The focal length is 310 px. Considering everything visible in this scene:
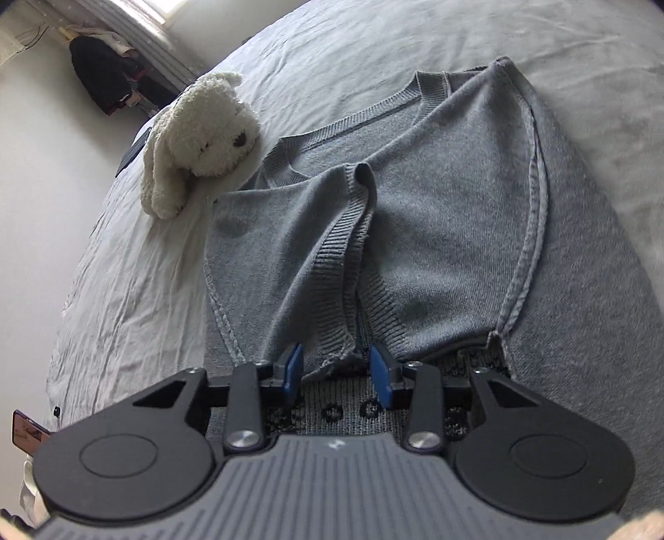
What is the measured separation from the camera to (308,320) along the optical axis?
0.18 m

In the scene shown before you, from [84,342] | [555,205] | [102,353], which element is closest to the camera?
[555,205]

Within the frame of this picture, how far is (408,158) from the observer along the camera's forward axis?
0.20 m

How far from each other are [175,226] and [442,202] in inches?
14.13

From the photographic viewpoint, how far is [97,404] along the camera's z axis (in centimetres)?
34.0

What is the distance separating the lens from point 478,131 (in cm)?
17.2

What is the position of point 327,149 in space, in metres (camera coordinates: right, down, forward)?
(-0.006, -0.113, 0.264)

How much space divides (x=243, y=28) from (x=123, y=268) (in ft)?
6.86

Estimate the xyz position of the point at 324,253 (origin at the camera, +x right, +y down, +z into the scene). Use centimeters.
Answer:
(-0.6, -1.3, 18.0)

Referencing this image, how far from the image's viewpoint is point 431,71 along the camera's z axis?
0.24m

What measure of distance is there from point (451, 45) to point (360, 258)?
27.6cm

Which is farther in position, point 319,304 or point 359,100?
point 359,100

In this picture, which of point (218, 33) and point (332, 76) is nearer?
point (332, 76)

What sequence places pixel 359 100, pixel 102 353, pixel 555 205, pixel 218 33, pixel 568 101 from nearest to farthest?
1. pixel 555 205
2. pixel 568 101
3. pixel 359 100
4. pixel 102 353
5. pixel 218 33

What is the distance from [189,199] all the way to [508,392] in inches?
17.54

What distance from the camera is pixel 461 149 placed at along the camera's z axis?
0.590 feet

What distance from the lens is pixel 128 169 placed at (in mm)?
1046

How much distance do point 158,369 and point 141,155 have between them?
1.11 m

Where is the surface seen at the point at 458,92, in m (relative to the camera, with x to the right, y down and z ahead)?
(0.095, -0.139, 0.192)

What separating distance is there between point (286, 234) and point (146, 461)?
19.3 cm

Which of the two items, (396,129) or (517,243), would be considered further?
(396,129)

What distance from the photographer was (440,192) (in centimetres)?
17.7

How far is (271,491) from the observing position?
0.136ft
